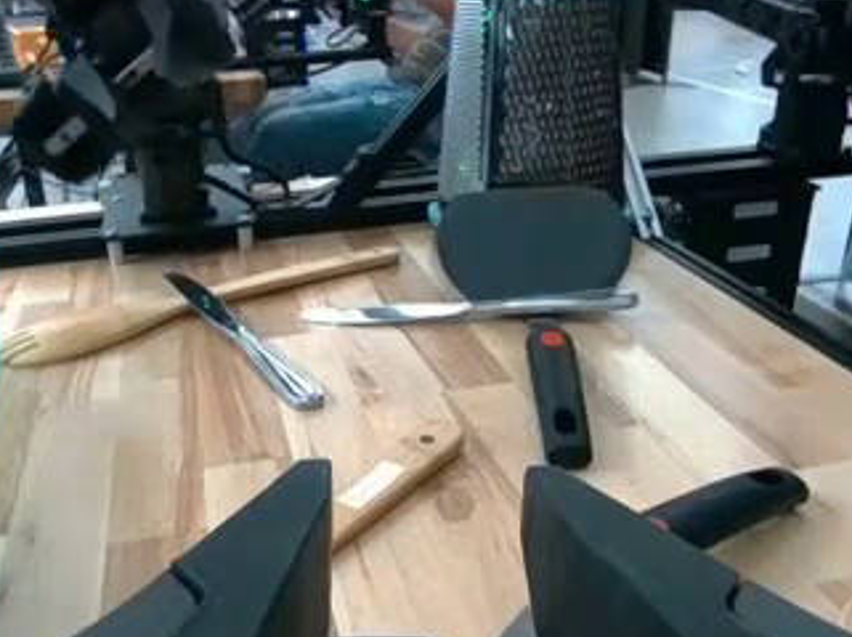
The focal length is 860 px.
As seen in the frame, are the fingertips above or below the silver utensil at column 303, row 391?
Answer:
below
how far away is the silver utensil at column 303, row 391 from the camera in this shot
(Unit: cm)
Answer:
48.9cm
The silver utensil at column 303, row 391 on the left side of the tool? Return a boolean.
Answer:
true
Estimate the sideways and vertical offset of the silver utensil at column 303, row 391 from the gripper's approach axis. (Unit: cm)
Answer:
4.3cm left, then 12.3cm down
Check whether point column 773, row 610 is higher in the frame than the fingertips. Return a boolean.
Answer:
false
